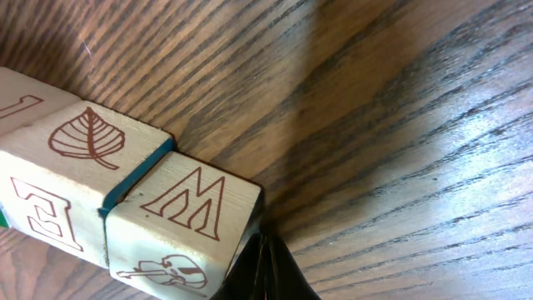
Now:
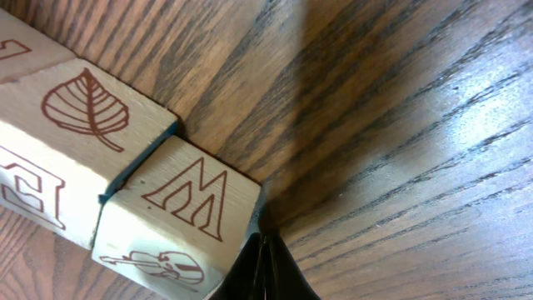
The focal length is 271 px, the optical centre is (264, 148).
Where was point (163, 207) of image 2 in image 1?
moved
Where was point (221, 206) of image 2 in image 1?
moved
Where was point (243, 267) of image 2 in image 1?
on the gripper
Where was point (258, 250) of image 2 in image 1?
on the gripper
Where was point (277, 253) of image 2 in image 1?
on the gripper
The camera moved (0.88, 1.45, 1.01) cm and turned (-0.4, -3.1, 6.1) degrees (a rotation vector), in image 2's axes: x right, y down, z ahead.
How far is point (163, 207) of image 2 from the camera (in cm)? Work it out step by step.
In image 1: it moved, so can't triangulate
Estimated depth ~ 6.3 cm
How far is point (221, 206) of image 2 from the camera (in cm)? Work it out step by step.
In image 1: it moved, so can't triangulate
Estimated depth ~ 7.1 cm
